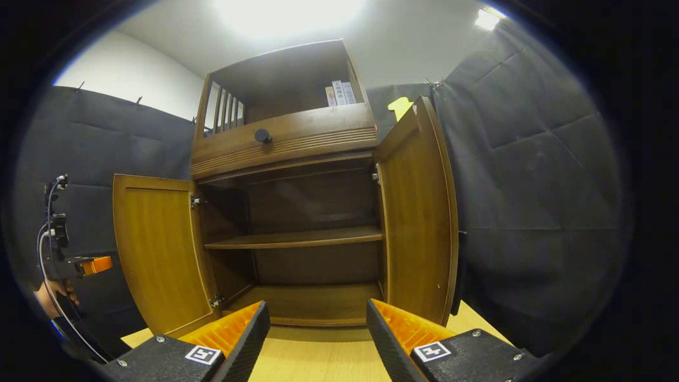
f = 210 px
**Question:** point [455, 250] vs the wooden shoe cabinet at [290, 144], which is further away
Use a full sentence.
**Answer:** Out of point [455, 250] and the wooden shoe cabinet at [290, 144], the one further from the camera is the wooden shoe cabinet at [290, 144].

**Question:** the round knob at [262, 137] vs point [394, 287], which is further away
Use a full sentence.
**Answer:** Out of the round knob at [262, 137] and point [394, 287], the one further from the camera is the round knob at [262, 137].

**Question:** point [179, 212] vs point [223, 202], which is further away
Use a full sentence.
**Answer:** Out of point [179, 212] and point [223, 202], the one further from the camera is point [223, 202].

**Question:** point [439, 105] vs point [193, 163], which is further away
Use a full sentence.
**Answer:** Out of point [439, 105] and point [193, 163], the one further from the camera is point [439, 105].

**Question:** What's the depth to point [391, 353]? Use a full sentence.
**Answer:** Seen from the camera, point [391, 353] lies at a depth of 7.1 cm.

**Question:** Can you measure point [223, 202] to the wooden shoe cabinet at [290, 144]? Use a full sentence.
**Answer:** A string stretched from point [223, 202] to the wooden shoe cabinet at [290, 144] would measure 33.1 cm.

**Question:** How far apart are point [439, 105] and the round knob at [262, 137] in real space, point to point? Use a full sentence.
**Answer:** The straight-line distance between point [439, 105] and the round knob at [262, 137] is 98.9 cm.

